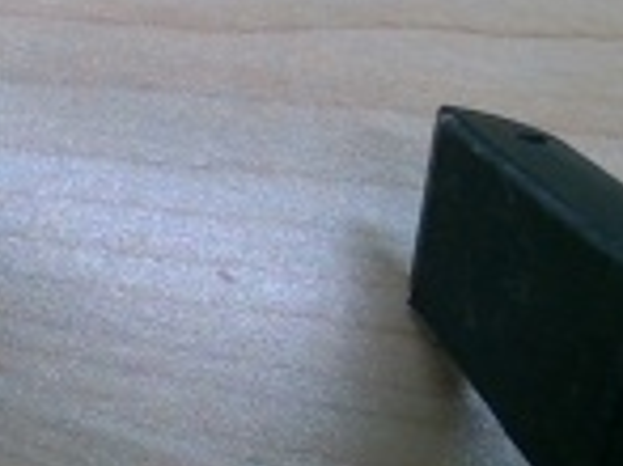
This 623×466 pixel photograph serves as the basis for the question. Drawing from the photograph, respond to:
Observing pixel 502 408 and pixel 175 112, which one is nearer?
pixel 502 408

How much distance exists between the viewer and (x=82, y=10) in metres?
0.121

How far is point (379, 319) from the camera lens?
0.114m

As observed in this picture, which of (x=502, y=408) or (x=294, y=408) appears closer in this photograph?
(x=502, y=408)

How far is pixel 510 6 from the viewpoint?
0.450 feet

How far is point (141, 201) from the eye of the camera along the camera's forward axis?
112 mm

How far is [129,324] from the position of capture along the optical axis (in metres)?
0.106

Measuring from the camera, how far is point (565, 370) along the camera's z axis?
7.9 centimetres

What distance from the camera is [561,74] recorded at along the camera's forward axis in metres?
0.134

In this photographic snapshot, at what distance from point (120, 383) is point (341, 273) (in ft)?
0.097

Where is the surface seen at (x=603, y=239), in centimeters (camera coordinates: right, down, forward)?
(2.1, 0.0, 7.5)

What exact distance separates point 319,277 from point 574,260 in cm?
4.2

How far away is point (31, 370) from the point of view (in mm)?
101

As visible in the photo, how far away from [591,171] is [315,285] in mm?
38

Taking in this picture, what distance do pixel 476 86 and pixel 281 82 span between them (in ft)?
0.086

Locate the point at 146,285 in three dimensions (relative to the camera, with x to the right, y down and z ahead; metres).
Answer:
(-0.019, 0.006, 0.108)

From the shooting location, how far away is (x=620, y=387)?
0.243 ft

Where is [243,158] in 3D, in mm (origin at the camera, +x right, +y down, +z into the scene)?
(-9, -9, 118)

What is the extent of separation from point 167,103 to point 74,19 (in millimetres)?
18

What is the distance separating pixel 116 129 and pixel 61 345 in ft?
0.095

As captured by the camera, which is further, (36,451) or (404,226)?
(404,226)
